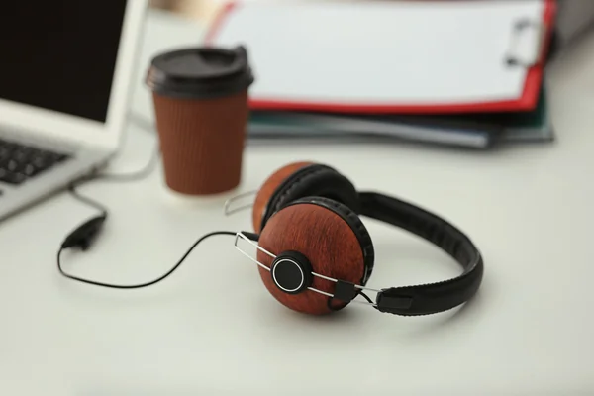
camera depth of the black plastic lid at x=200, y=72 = 892 mm
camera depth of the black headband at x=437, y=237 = 850 mm
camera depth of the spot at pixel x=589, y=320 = 760 mm
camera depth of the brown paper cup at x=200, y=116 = 894 mm
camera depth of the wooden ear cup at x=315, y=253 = 740 mm
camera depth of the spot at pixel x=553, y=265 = 825 mm
